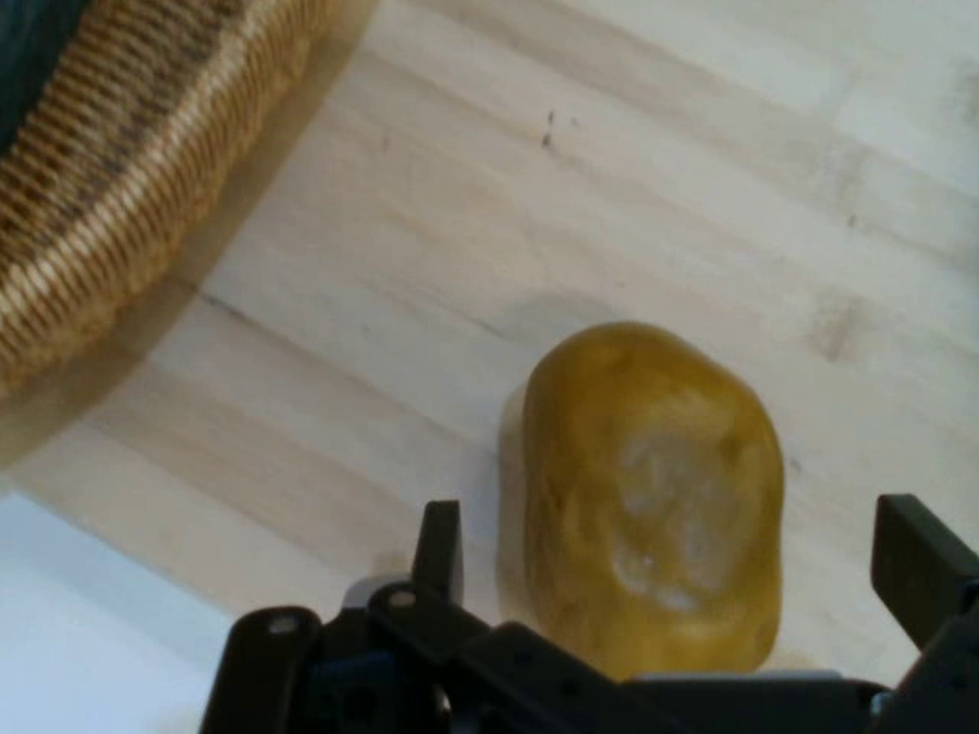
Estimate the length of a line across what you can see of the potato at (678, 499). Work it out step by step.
Physical size ≈ 5.9 cm
Endpoints: (524, 502), (784, 498)
Apparent size = sqrt((784 - 524)^2 + (502 - 498)^2) = 260 px
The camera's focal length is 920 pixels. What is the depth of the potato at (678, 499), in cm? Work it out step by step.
Distance from the camera = focal length * physical size / apparent size = 920 * 5.9 / 260 = 20.9 cm
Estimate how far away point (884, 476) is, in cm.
25.6
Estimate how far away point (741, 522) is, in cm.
20.2
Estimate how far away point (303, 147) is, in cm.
28.3
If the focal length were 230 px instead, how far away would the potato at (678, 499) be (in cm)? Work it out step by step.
Distance from the camera = focal length * physical size / apparent size = 230 * 5.9 / 260 = 5.2 cm
